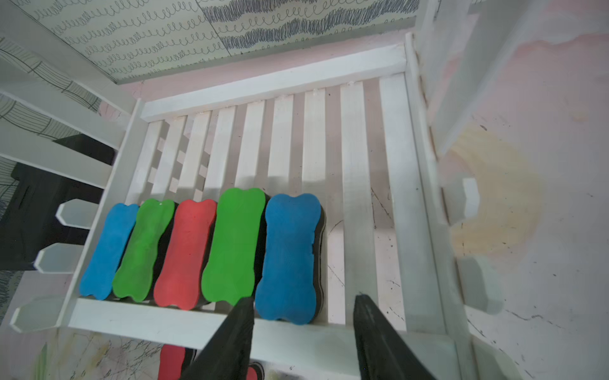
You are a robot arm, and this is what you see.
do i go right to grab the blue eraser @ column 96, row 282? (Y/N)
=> N
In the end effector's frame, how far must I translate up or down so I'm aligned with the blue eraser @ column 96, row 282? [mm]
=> Move the gripper 50 millimetres down.
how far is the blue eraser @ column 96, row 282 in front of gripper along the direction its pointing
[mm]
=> The blue eraser @ column 96, row 282 is 53 millimetres ahead.
